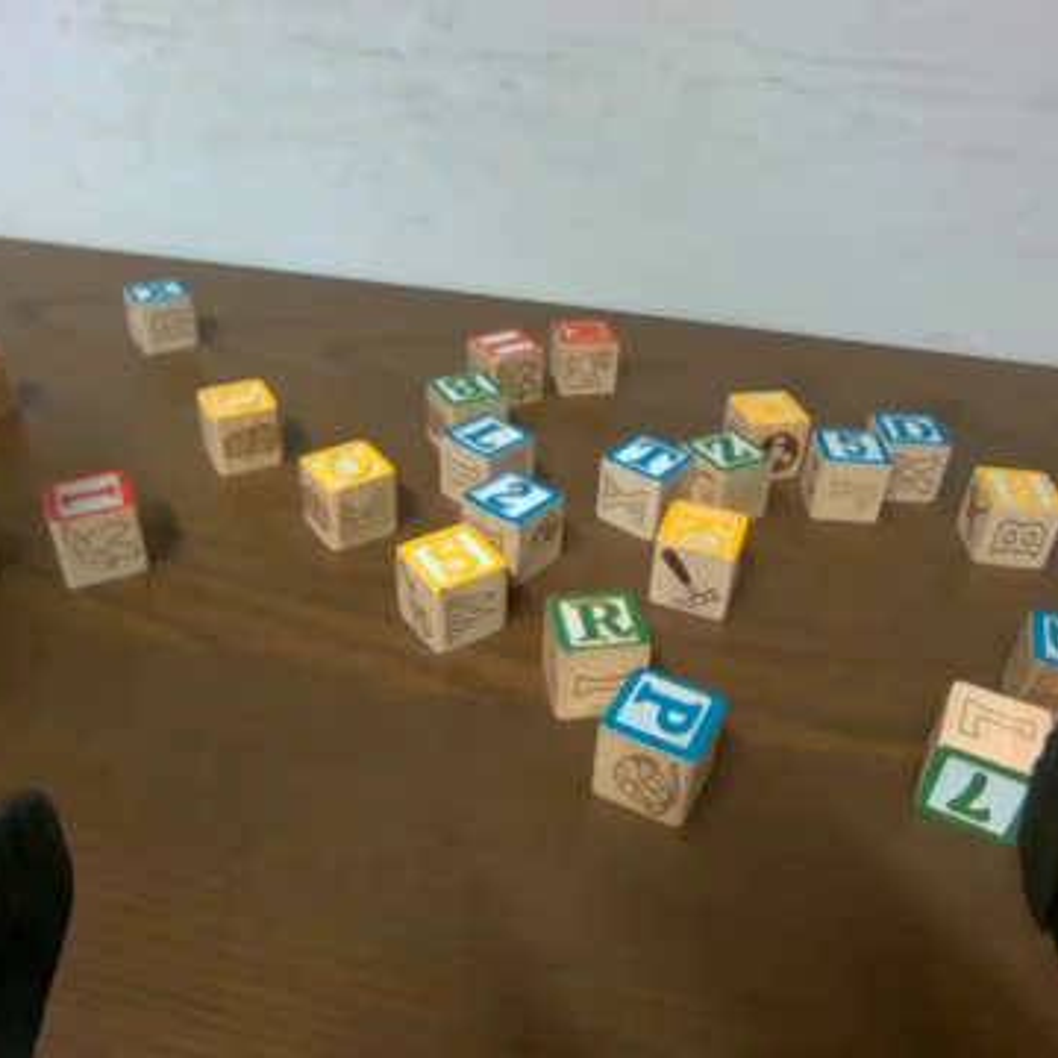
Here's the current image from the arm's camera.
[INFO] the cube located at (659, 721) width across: 3.3 cm
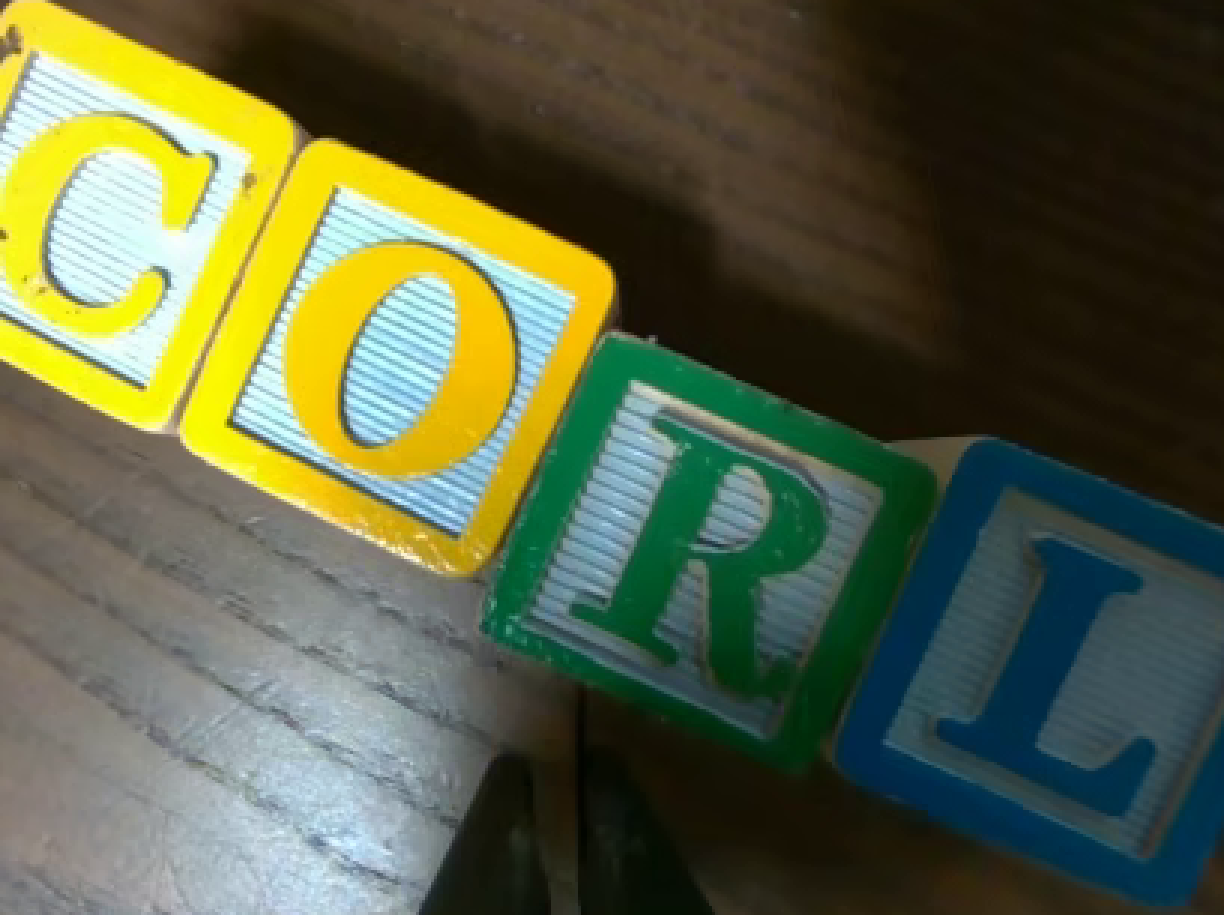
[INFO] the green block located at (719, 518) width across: 3.0 cm
